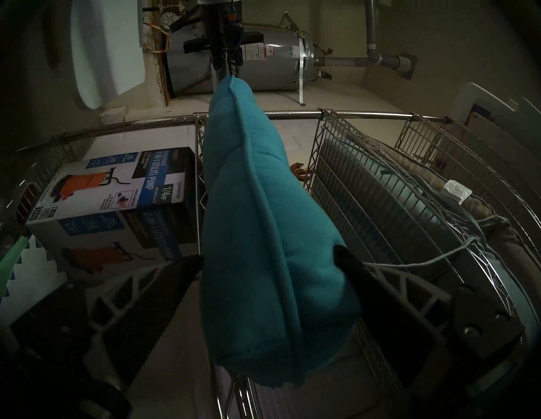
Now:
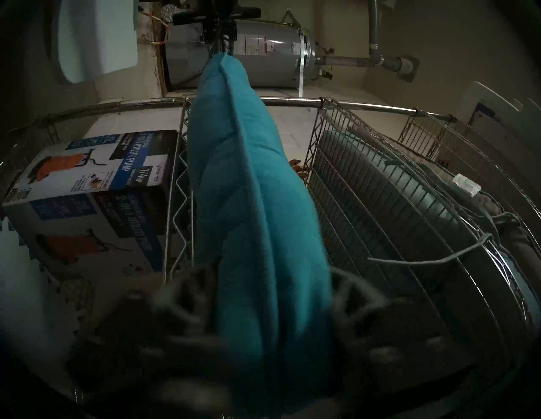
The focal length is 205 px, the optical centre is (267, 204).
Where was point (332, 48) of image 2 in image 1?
[330, 48]
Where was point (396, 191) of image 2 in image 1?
[392, 198]
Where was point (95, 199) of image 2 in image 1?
[123, 216]
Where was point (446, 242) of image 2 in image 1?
[436, 244]
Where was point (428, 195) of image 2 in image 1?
[420, 202]
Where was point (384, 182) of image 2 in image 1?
[380, 189]
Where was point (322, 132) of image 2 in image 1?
[323, 141]
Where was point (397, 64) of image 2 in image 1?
[396, 62]
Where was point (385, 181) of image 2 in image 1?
[382, 188]
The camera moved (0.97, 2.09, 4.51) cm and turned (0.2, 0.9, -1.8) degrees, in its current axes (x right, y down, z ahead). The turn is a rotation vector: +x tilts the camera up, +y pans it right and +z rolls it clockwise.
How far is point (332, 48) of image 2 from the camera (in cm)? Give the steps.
Match in image 1: (330, 48)
Lens distortion: too large to triangulate
Depth by eye ≈ 226.1 cm
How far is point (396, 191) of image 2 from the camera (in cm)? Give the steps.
Match in image 1: (392, 198)
Lens distortion: too large to triangulate
Depth by eye ≈ 37.3 cm
